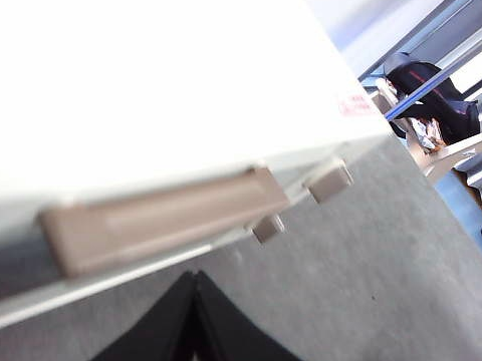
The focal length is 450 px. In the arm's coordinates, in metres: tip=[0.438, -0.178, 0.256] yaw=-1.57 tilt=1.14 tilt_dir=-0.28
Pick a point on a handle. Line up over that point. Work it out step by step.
Handle: at (167, 218)
Spot straight below the gripper: (139, 349)
Gap right in the picture ≈ 0.011 m
Gap up in the picture ≈ 0.061 m
Picture right, in the arm's axes = (cos(yaw), sin(yaw)) = (cos(-1.57), sin(-1.57)) = (0.001, -1.000)
Picture up, in the arm's axes = (-sin(yaw), cos(yaw)) = (1.000, 0.001)
Move = gap right × picture right + gap up × picture up = 0.011 × (0.001, -1.000) + 0.061 × (1.000, 0.001) = (0.061, -0.011) m
New position = tip + move = (0.438, -0.178) + (0.061, -0.011) = (0.499, -0.189) m
Length of the move = √(0.061² + (-0.011)²) = 0.062 m
Already lined up (within 0.02 m)? 0.062 ≥ 0.02, so no
